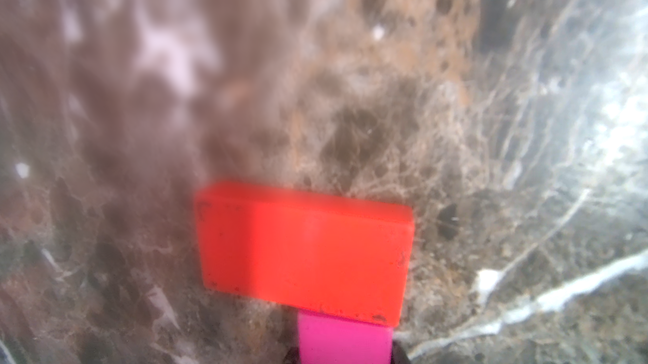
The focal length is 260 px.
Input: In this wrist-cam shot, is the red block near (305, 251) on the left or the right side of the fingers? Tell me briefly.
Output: left
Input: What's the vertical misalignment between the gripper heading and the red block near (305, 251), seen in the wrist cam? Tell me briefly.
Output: Approximately 4.6 centimetres up.
